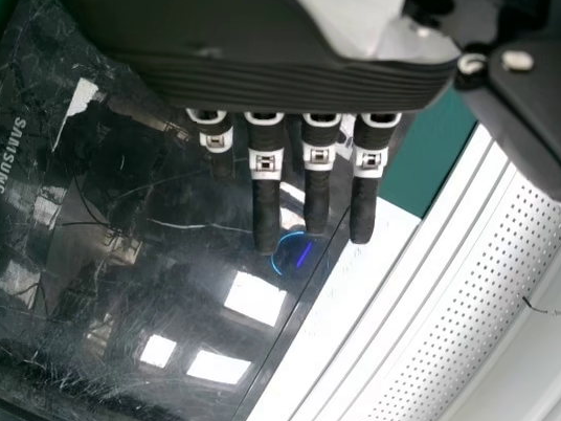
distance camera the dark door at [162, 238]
~23.7 cm
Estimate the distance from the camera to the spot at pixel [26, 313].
~23.9 cm
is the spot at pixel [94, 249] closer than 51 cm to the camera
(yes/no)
Yes
